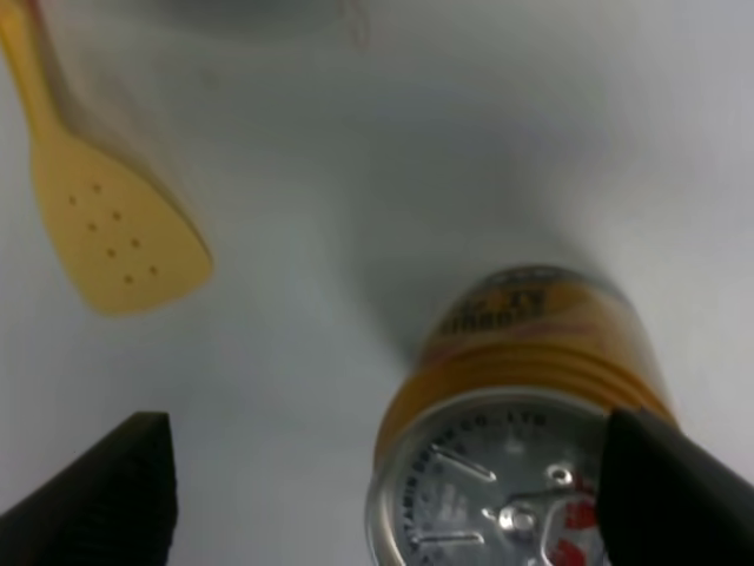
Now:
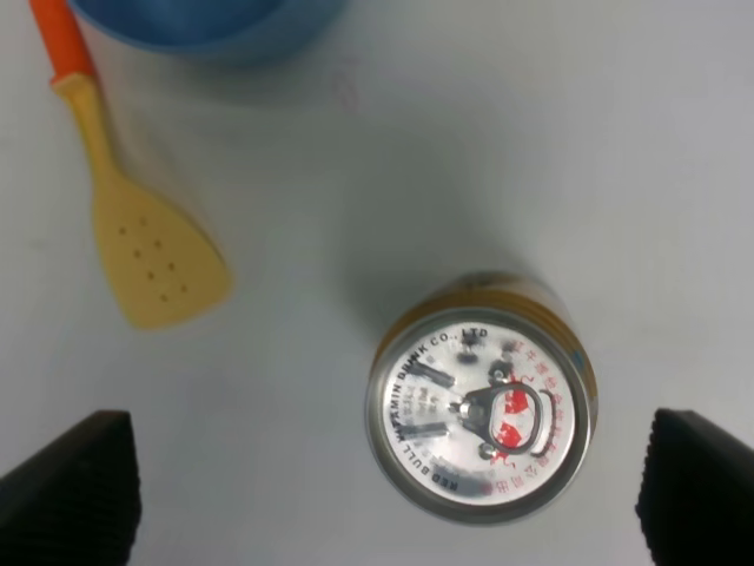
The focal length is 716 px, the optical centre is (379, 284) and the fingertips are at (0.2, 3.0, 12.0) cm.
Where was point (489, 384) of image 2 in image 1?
[544, 486]
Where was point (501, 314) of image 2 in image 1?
[564, 399]
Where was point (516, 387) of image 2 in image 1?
[583, 497]
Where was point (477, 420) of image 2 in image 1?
[525, 530]
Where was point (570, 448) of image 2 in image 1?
out of view
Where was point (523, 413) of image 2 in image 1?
[590, 531]
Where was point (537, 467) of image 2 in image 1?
out of view
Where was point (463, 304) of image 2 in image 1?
[512, 381]
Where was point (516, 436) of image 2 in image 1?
[578, 560]
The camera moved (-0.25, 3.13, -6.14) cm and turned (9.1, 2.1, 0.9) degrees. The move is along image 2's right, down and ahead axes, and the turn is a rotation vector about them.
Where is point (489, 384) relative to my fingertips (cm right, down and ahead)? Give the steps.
Match in image 1: (544, 486)
Lens distortion: small
Without the rotation = (544, 486) rotated by (-9.1, -2.1, -0.9) degrees = (530, 611)
Disparity in y = 611 − 384 = 227 px
Pixels from centre = 611 − 284 = 327 px
Depth = (focal length × move down − pixels from centre × move ahead) ÷ disparity = (716 × 3.13 − 327 × (-6.14)) ÷ 227 = (2241.08 − (-2007.78)) ÷ 227 = 4248.86 ÷ 227 = 18.7 cm
Right of the camera = (x − centre x) × depth ÷ focal length = (489 − 379) × 18.7 ÷ 716 = 2.9 cm
Down from the camera = (y − centre y) × depth ÷ focal length = (384 − 284) × 18.7 ÷ 716 = 2.6 cm
From the fingertips = (right, down, depth) − fingertips = (2.9, 2.6, 18.7) − (0.2, 3.0, 12.0) = (2.7, -0.4, 6.7) cm
If I closed now, would that point be between the fingertips? no
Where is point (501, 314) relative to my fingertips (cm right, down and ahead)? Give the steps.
Match in image 1: (564, 399)
Lens distortion: small
Without the rotation = (564, 399) rotated by (-9.1, -2.1, -0.9) degrees = (546, 515)
Disparity in y = 515 − 314 = 201 px
Pixels from centre = 515 − 284 = 231 px
Depth = (focal length × move down − pixels from centre × move ahead) ÷ disparity = (716 × 3.13 − 231 × (-6.14)) ÷ 201 = (2241.08 − (-1418.34)) ÷ 201 = 3659.42 ÷ 201 = 18.2 cm
Right of the camera = (x − centre x) × depth ÷ focal length = (501 − 379) × 18.2 ÷ 716 = 3.1 cm
Down from the camera = (y − centre y) × depth ÷ focal length = (314 − 284) × 18.2 ÷ 716 = 0.8 cm
From the fingertips = (right, down, depth) − fingertips = (3.1, 0.8, 18.2) − (0.2, 3.0, 12.0) = (2.9, -2.2, 6.2) cm
If I closed now, would that point be between the fingertips? no
